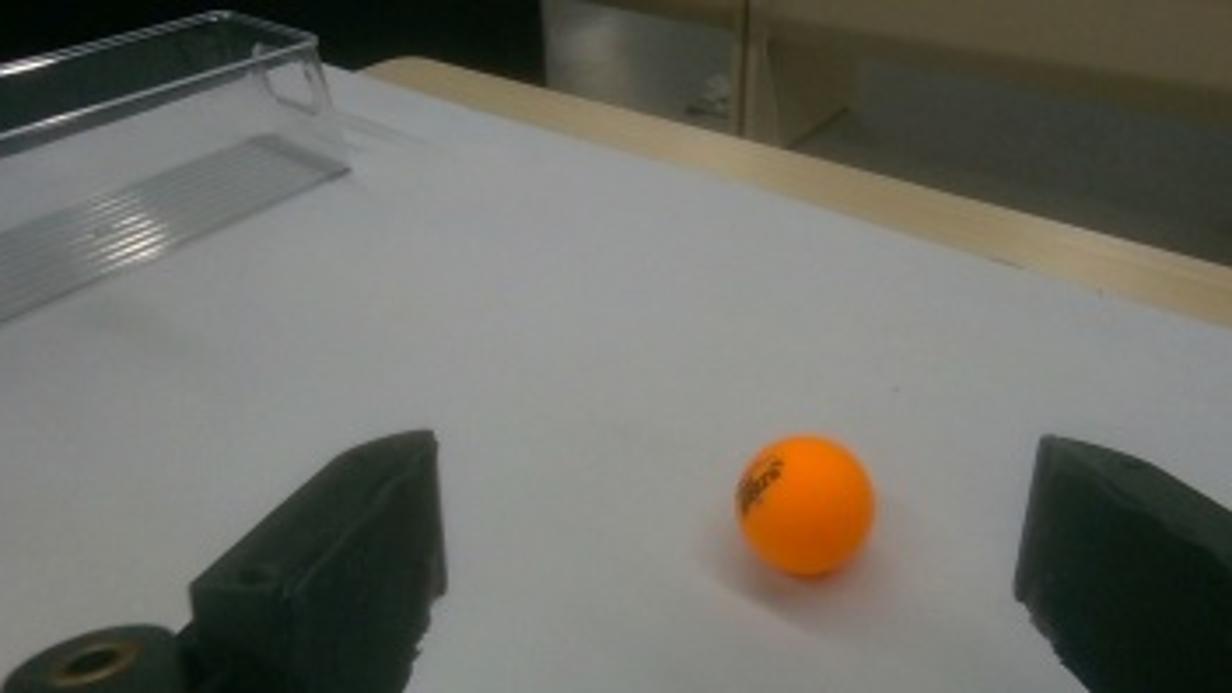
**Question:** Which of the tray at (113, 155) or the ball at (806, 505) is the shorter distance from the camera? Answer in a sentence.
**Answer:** In the depth comparison of the tray at (113, 155) and the ball at (806, 505), the closer one is the ball.

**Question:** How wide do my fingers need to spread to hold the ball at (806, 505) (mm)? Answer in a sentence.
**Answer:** A gripper closing on the ball at (806, 505) needs an opening of about 38 mm.

